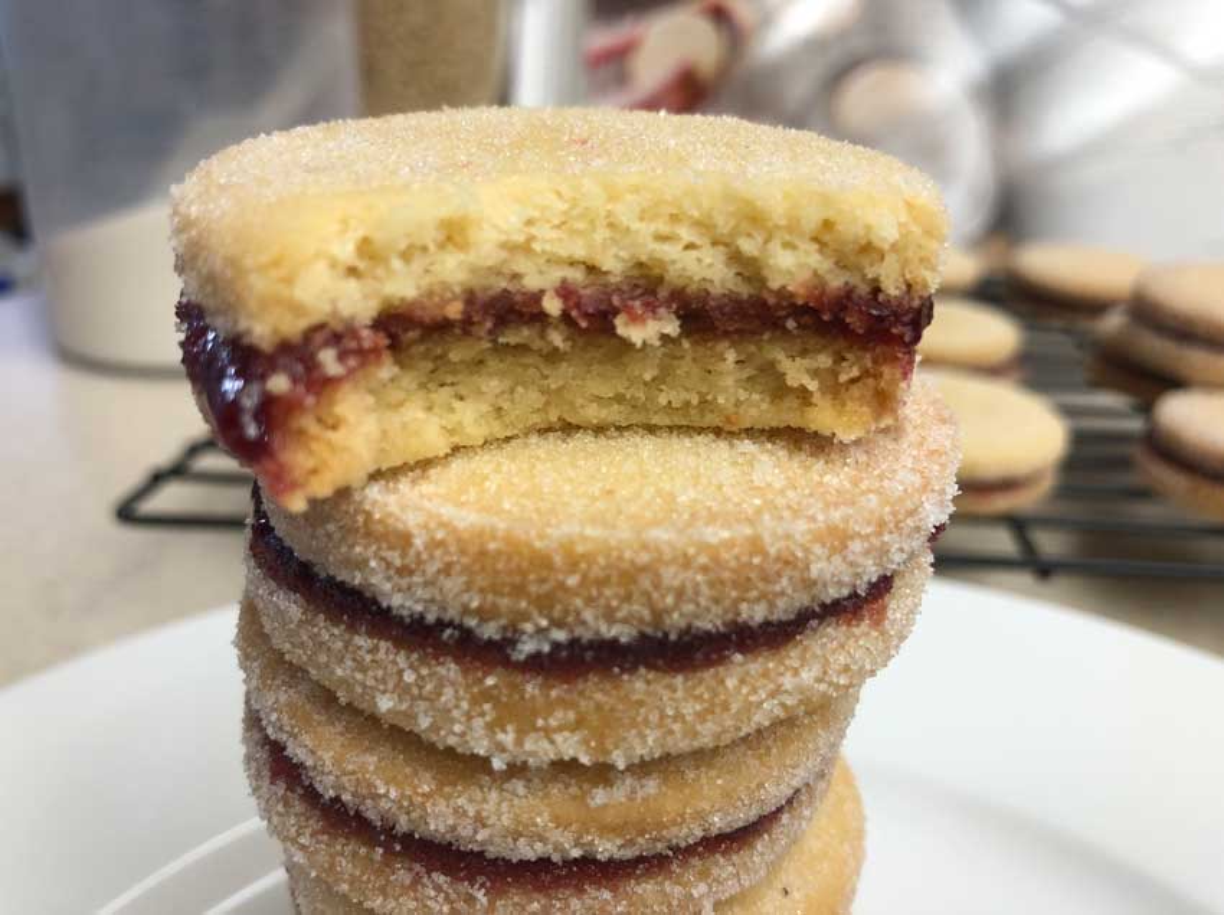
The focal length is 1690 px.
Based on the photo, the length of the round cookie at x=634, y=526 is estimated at 51 mm.
